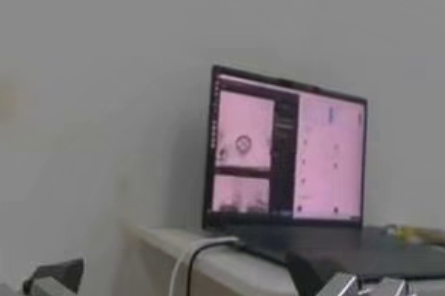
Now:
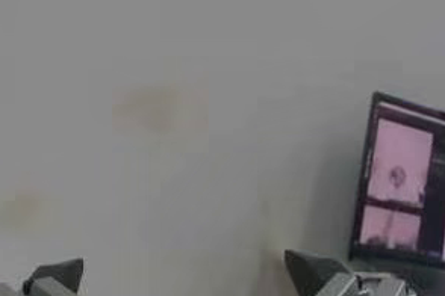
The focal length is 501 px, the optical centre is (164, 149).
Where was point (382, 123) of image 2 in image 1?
[224, 94]
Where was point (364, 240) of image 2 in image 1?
[216, 208]
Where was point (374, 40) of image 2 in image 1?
[215, 15]
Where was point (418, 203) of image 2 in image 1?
[265, 167]
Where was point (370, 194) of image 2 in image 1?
[218, 163]
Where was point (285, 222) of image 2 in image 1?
[145, 200]
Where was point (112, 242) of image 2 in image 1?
out of view
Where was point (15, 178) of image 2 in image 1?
out of view
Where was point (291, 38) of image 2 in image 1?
[132, 19]
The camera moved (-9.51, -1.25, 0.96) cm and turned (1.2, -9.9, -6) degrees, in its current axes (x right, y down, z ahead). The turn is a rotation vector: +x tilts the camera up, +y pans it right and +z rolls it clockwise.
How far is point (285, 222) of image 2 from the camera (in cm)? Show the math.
In image 1: (145, 200)
Lens distortion: small
Without the rotation = (145, 200) rotated by (-1.2, 9.9, 6) degrees = (226, 213)
Shift in x = 226 - 285 = -59 px
Pixels from centre = 226 - 164 = 62 px
Depth = (focal length * move right - pixels from centre * move ahead) / shift = (501 * (-9.51) - 62 * 0.96) / (-59) = (-4764.51 - 59.52) / (-59) = -4824.03 / (-59) = 81.8 cm
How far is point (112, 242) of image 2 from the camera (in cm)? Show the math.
In image 1: out of view, so can't triangulate
Depth: about 73.1 cm
